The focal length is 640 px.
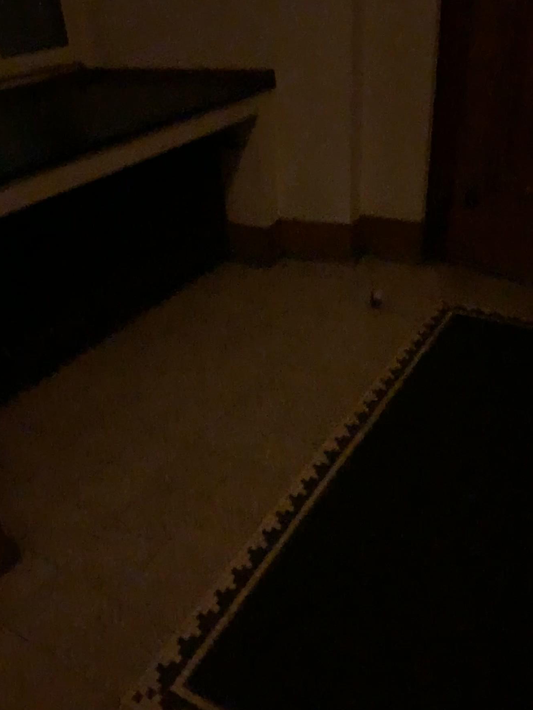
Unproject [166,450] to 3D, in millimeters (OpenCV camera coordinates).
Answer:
(-341, 324, 2182)

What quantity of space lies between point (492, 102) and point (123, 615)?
100 inches

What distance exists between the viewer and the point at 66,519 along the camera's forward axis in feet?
6.37

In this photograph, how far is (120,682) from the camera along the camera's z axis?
1494 mm

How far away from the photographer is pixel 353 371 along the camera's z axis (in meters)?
2.51

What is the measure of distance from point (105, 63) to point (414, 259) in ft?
6.30

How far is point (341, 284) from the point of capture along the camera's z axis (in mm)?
3148

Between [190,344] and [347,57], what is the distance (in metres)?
1.52

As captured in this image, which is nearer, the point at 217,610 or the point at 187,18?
the point at 217,610

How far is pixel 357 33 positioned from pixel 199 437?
6.60 ft

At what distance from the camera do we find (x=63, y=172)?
2.18 metres

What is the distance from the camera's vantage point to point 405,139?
10.2 ft

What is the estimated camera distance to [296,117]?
3.14 m

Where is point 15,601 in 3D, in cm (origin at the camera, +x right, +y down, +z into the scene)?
(-66, 65, 169)

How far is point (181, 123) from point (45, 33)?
1.34m

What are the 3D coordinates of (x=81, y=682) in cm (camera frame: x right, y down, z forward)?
(-43, 76, 150)

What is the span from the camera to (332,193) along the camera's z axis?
10.8 feet

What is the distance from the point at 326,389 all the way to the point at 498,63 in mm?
1624

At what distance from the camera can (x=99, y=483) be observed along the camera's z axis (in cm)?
206
